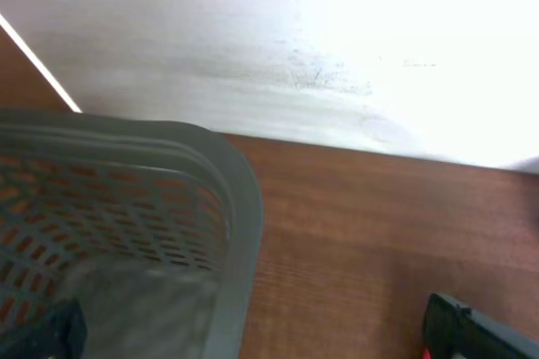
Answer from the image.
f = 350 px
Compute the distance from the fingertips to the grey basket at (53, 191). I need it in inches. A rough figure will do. 11
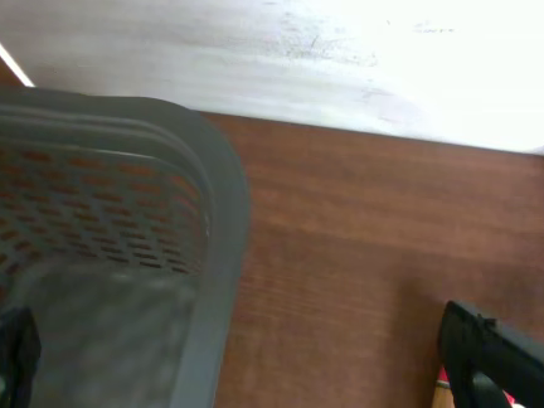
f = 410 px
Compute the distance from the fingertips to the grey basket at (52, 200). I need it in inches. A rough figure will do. 11
